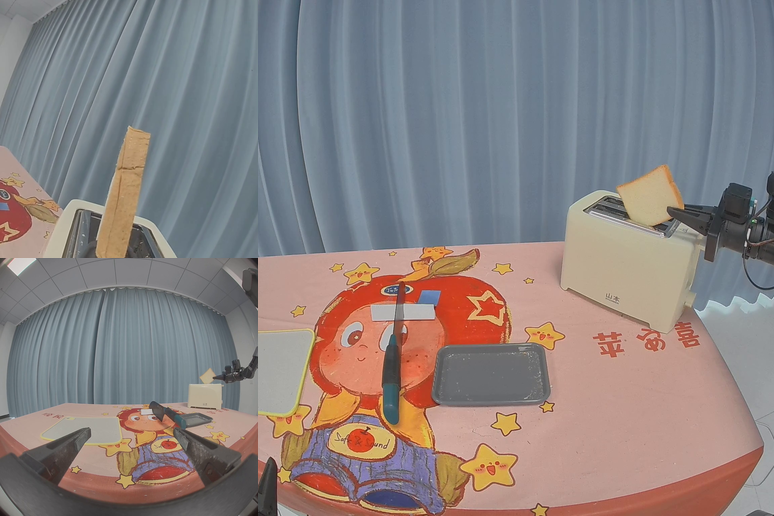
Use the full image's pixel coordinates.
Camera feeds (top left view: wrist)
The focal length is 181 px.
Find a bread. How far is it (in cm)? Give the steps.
Pixel: (124, 194)
Edge pixels: (106, 201), (137, 208)
Span in pixels = sqrt((137 - 106)^2 + (208 - 201)^2) = 32 px
Real span ≈ 1.5 cm
Distance from the camera = focal length * real span / span in pixels = 181 * 1.5 / 32 = 8.5 cm
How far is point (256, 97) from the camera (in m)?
0.626
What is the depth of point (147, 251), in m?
0.175
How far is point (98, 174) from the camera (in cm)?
113.9
